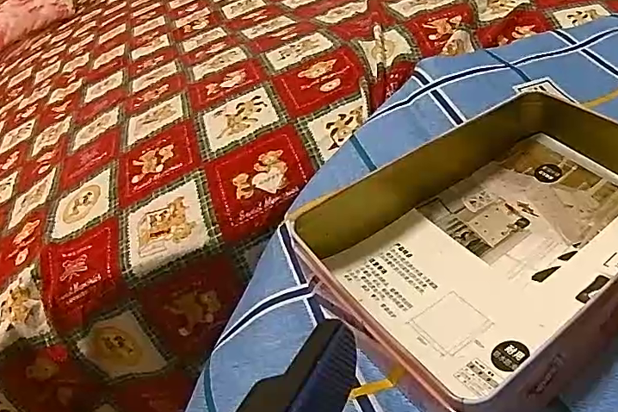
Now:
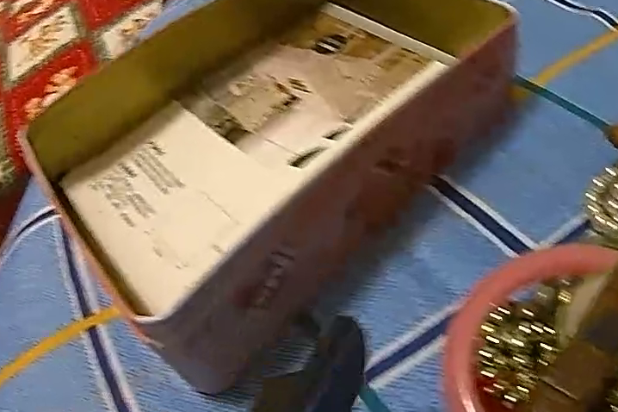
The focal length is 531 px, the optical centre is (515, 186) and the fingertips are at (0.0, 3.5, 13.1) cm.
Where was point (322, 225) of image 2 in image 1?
[585, 337]
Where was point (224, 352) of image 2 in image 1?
out of view
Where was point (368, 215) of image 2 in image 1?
[610, 328]
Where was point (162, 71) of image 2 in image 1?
[404, 186]
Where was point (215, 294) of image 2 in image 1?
[516, 386]
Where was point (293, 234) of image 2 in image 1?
[569, 343]
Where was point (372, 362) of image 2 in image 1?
out of view
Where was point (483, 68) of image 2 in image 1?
out of view
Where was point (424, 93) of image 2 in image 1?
out of view
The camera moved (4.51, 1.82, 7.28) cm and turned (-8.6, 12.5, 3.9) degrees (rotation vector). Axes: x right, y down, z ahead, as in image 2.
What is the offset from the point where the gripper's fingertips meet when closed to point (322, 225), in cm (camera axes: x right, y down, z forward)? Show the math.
Match in image 1: (585, 337)
Lens distortion: too large to triangulate
Estimated depth ≈ 16.2 cm
Right of the camera ≈ -6.2 cm
Down from the camera ≈ 1.2 cm
Offset = (right, down, depth) − fingertips = (-6.2, 1.2, 16.2) − (0.0, 3.5, 13.1) = (-6.2, -2.3, 3.1) cm
Between the fingers? no
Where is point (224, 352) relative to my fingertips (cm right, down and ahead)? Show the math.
Match in image 1: out of view, so can't triangulate
Estimated depth ≈ 13.6 cm
Right of the camera ≈ -8.7 cm
Down from the camera ≈ 5.0 cm
Offset = (right, down, depth) − fingertips = (-8.7, 5.0, 13.6) − (0.0, 3.5, 13.1) = (-8.7, 1.5, 0.5) cm
Between the fingers? no
